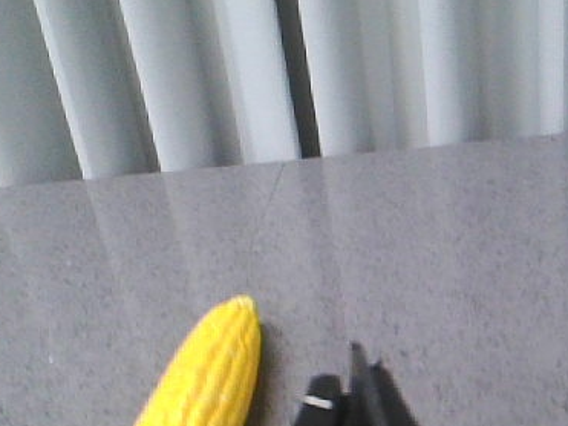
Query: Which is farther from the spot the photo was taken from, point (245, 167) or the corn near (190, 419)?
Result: point (245, 167)
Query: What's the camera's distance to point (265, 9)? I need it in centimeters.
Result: 74.3 cm
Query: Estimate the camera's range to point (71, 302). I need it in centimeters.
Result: 57.7 cm
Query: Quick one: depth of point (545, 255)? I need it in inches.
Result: 20.7 in
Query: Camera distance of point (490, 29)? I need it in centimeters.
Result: 73.6 cm
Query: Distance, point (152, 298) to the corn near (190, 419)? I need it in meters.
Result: 0.225 m
